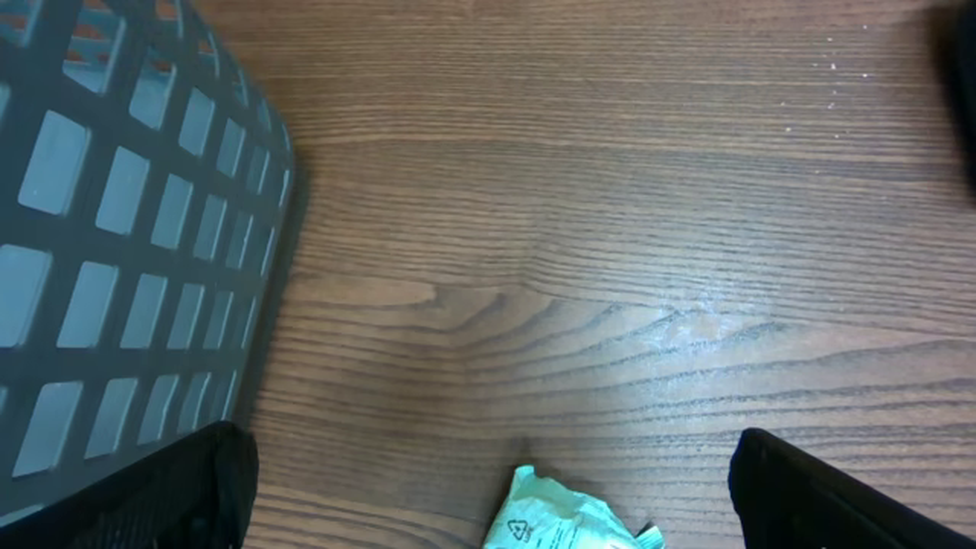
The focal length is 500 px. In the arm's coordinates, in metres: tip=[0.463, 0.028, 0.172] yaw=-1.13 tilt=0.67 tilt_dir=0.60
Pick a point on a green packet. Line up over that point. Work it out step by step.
Green packet: at (551, 517)
Going straight down, the gripper lands at: (525, 403)
Gap right in the image ≈ 0.014 m
Gap up in the image ≈ -0.051 m
Image right, in the arm's axes = (cos(yaw), sin(yaw)) = (cos(-1.13), sin(-1.13)) = (0.427, -0.904)
Image up, in the arm's axes = (-sin(yaw), cos(yaw)) = (0.904, 0.427)
Move = gap right · image right + gap up · image up = 0.014 · (0.427, -0.904) + (-0.051) · (0.904, 0.427) = (-0.040, -0.034) m
Goal = tip + move = (0.463, 0.028) + (-0.040, -0.034) = (0.423, -0.006) m
Distance to move = √((-0.040)² + (-0.034)²) = 0.052 m
Lined up to begin with (within 0.02 m)? 0.052 ≥ 0.02, so no
